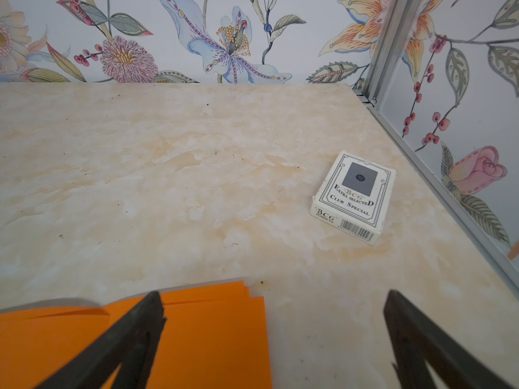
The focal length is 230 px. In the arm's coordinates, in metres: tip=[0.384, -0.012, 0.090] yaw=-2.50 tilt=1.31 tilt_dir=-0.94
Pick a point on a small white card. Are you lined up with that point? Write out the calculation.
Small white card: at (352, 195)
Spot straight below the gripper: (268, 356)
Gap right in the image ≈ 0.083 m
Gap up in the image ≈ 0.126 m
Image right, in the arm's axes = (cos(yaw), sin(yaw)) = (cos(-2.50), sin(-2.50)) = (-0.801, -0.598)
Image up, in the arm's axes = (-sin(yaw), cos(yaw)) = (0.598, -0.801)
Move = gap right × image right + gap up × image up = 0.083 × (-0.801, -0.598) + 0.126 × (0.598, -0.801) = (0.009, -0.151) m
Target = tip + move = (0.384, -0.012) + (0.009, -0.151) = (0.393, -0.163) m
Length of the move = √(0.009² + (-0.151)²) = 0.151 m
Lined up (within 0.02 m)? 0.151 ≥ 0.02, so no
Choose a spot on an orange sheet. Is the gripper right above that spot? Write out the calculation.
Orange sheet: at (17, 346)
Spot straight below the gripper: (268, 356)
Gap right in the image ≈ -0.152 m
Gap up in the image ≈ 0.000 m
Image right, in the arm's axes = (cos(yaw), sin(yaw)) = (cos(-2.50), sin(-2.50)) = (-0.801, -0.598)
Image up, in the arm's axes = (-sin(yaw), cos(yaw)) = (0.598, -0.801)
Move = gap right × image right + gap up × image up = -0.152 × (-0.801, -0.598) + 0.000 × (0.598, -0.801) = (0.122, 0.091) m
Target = tip + move = (0.384, -0.012) + (0.122, 0.091) = (0.506, 0.079) m
Length of the move = √(0.122² + 0.091²) = 0.152 m
Lined up (within 0.02 m)? 0.152 ≥ 0.02, so no
